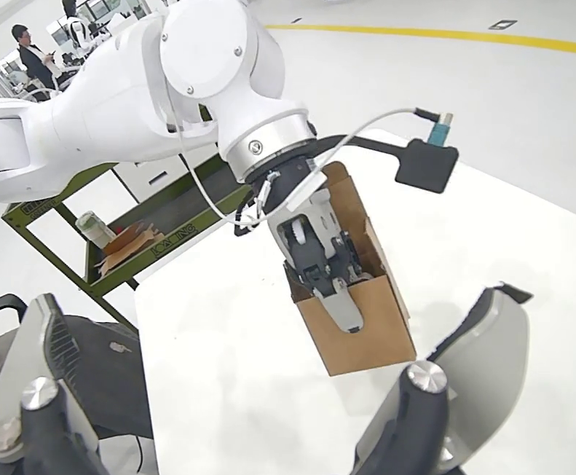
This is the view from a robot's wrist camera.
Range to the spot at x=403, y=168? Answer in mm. 258
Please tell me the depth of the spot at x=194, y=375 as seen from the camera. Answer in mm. 474
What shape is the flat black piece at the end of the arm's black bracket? Roughly square
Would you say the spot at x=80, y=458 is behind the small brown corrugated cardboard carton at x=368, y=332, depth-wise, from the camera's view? no
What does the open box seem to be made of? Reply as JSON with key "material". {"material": "cardboard"}
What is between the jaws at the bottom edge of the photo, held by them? Nothing; they're open and empty
